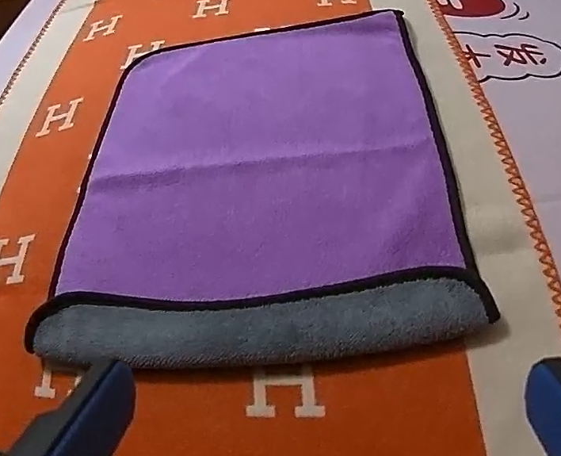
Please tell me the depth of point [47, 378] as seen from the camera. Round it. 0.30m
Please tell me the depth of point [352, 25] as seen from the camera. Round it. 0.46m
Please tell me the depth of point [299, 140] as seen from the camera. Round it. 0.38m
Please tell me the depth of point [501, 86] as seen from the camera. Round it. 0.40m
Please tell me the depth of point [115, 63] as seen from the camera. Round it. 0.51m
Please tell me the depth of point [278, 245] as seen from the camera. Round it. 0.33m
